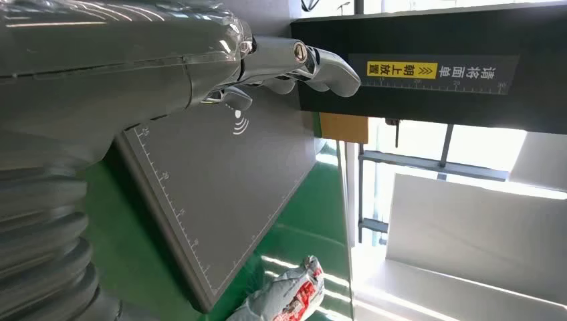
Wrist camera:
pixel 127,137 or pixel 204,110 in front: Pixel 127,137
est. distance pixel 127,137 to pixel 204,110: 9.2 centimetres
